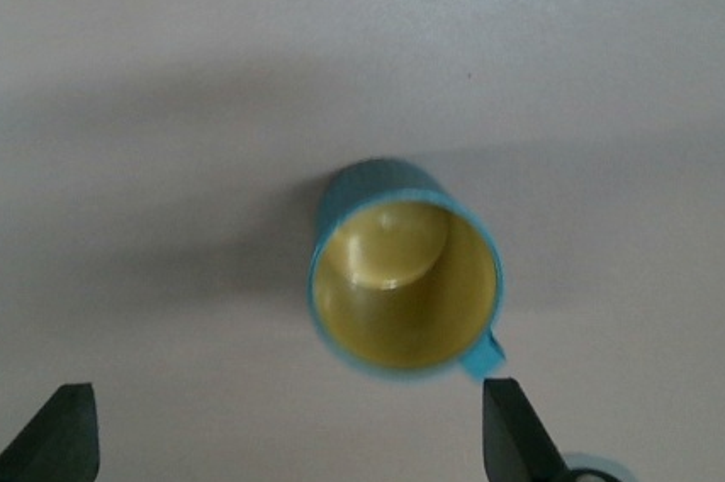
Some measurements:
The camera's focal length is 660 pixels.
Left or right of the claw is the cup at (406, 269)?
Right.

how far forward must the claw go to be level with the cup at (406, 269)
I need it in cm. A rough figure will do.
20 cm.

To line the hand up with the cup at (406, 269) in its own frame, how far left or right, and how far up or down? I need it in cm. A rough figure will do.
Right by 5 cm, down by 3 cm.

